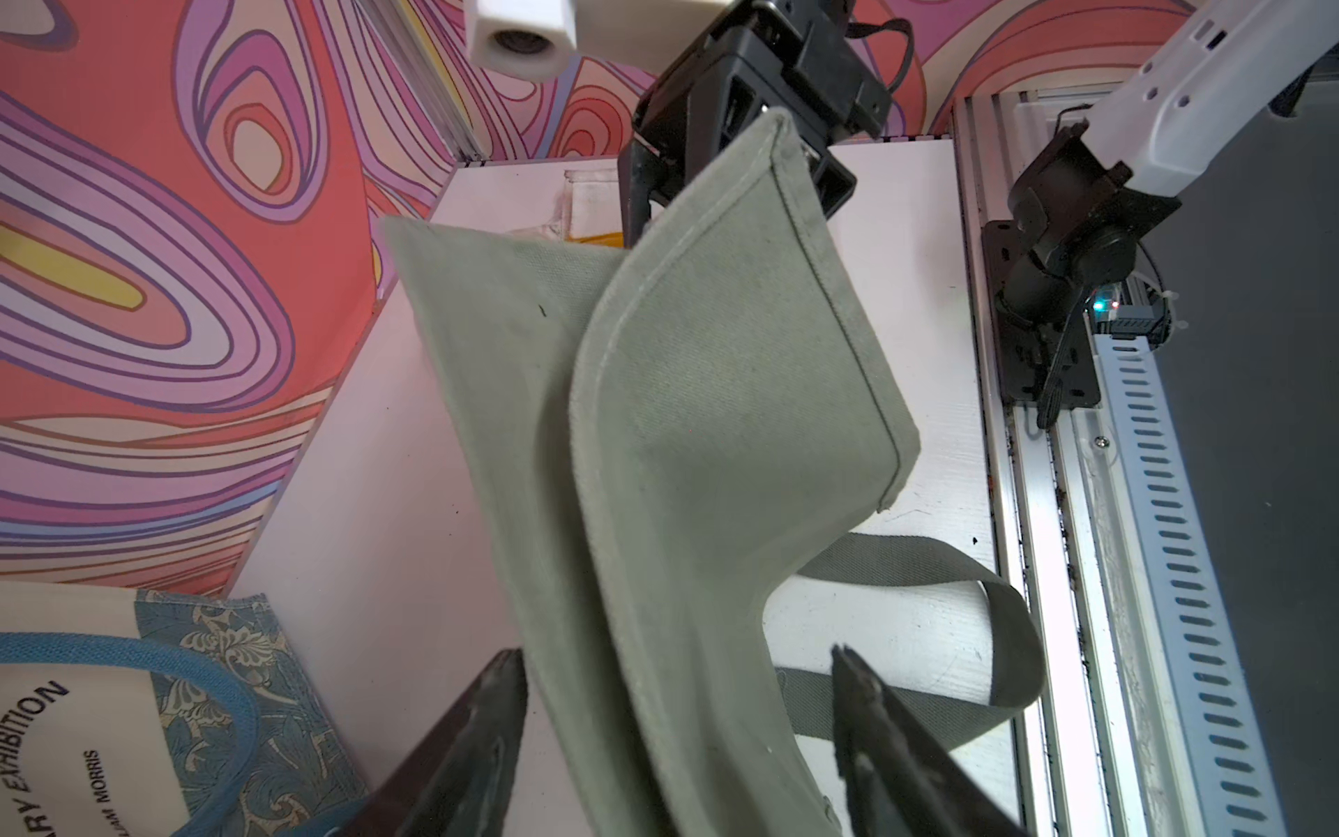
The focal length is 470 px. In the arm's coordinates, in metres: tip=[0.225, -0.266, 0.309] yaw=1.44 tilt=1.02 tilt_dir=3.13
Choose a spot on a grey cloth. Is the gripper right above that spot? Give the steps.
Grey cloth: at (685, 428)
Going straight down, the gripper lands at: (752, 698)
Error right in the picture ~ -0.001 m
Error up in the picture ~ 0.068 m
Picture right, in the arm's axes = (cos(yaw), sin(yaw)) = (cos(1.44), sin(1.44)) = (0.130, 0.991)
Picture up, in the arm's axes = (-sin(yaw), cos(yaw)) = (-0.991, 0.130)
Move = error right * picture right + error up * picture up = -0.001 * (0.130, 0.991) + 0.068 * (-0.991, 0.130) = (-0.068, 0.008) m
New position = tip + move = (0.225, -0.266) + (-0.068, 0.008) = (0.157, -0.258) m
Length of the move = sqrt((-0.068)**2 + 0.008**2) = 0.068 m
Lined up (within 0.02 m)? 0.068 >= 0.02, so no
